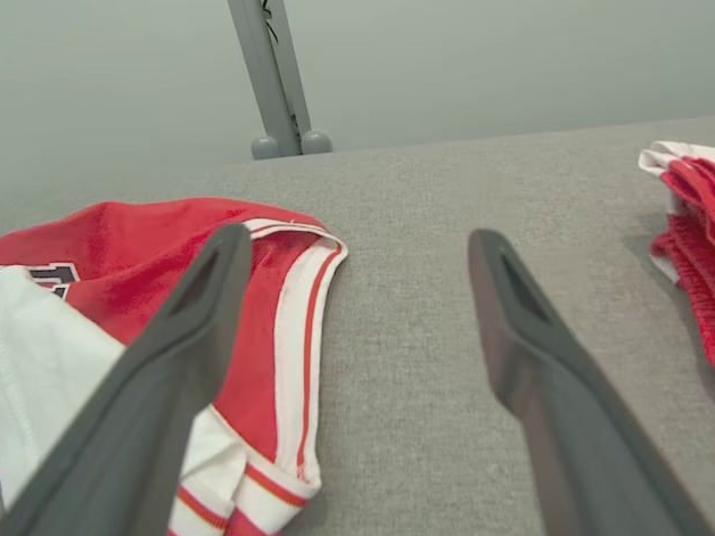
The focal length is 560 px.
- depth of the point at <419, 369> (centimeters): 23.8
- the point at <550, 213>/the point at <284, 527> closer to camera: point at <284, 527>
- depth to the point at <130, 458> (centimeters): 6.5
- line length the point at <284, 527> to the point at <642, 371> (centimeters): 14.8
